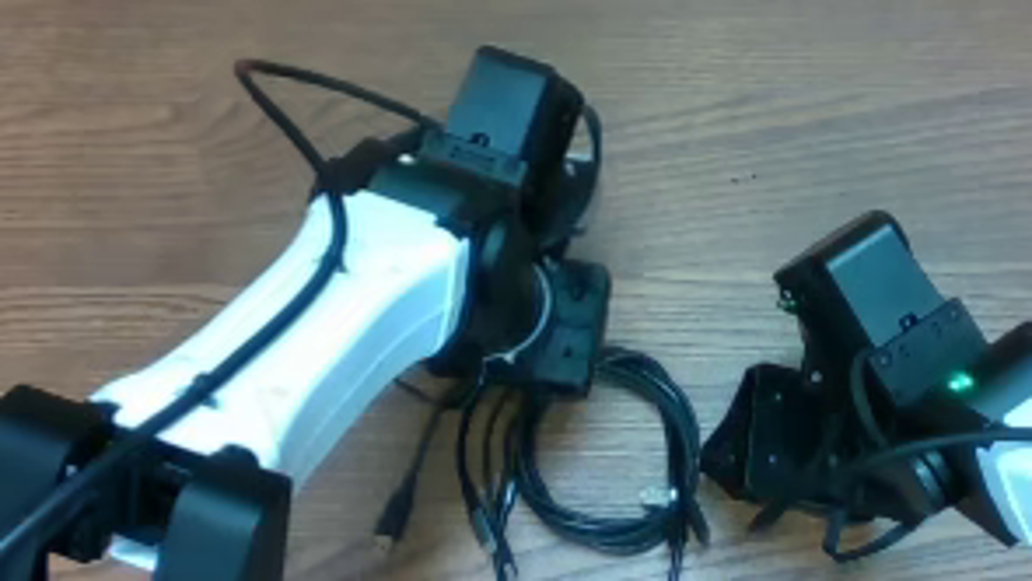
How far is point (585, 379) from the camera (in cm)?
80.5
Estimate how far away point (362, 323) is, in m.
0.562
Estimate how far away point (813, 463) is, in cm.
77.6
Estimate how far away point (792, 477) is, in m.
0.789
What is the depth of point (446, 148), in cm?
71.4
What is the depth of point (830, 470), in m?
0.767
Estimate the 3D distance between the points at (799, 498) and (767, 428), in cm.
3.8
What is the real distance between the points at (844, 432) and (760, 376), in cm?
6.2
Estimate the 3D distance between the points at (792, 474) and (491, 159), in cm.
21.9
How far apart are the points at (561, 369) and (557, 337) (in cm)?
1.7
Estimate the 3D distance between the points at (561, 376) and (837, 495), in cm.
15.0
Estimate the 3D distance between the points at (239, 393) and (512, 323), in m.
0.266
